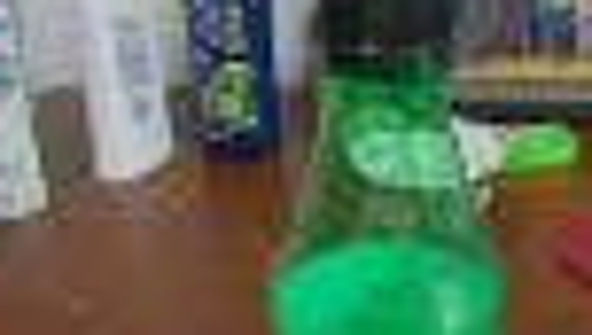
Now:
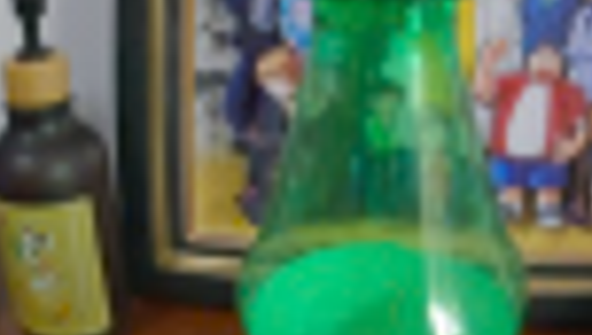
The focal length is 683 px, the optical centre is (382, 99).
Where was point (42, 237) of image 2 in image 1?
hidden
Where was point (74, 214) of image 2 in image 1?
hidden
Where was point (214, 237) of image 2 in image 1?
hidden
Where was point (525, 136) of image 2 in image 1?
out of view
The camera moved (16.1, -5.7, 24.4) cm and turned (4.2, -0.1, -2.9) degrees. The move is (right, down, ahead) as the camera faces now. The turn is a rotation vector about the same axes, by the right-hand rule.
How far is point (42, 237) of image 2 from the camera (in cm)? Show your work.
Same point in image 1: hidden, so can't triangulate
Depth ~ 32.2 cm
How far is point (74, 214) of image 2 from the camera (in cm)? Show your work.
Same point in image 1: hidden, so can't triangulate
Depth ~ 32.8 cm
